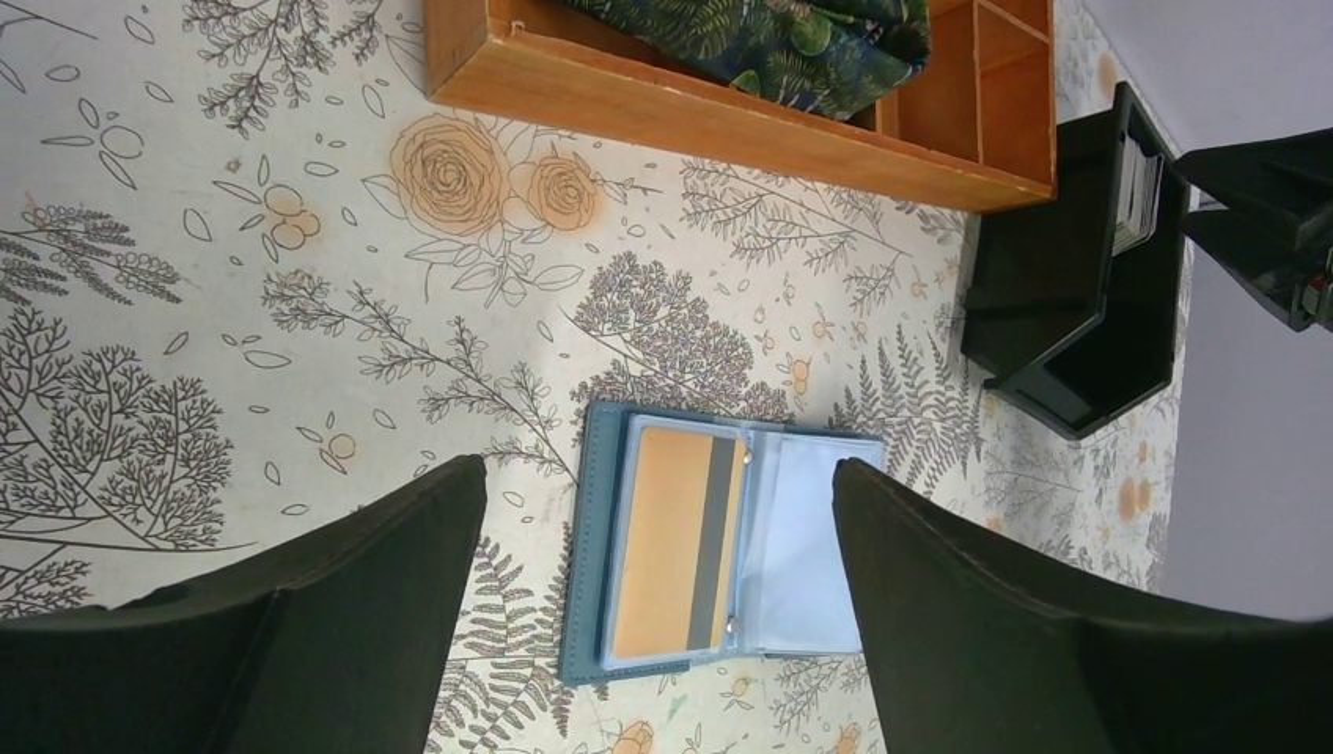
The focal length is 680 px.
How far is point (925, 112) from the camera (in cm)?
34.9
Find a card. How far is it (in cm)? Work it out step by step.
Location: (668, 608)
Opposite edges: (664, 654), (692, 433)
Span in the image = sqrt((692 - 664)**2 + (654 - 433)**2) = 223 px
Real span ~ 8.5 cm
Depth = focal length * real span / span in the image = 680 * 8.5 / 223 = 25.9 cm
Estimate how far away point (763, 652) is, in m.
0.29
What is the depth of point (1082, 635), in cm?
6.1
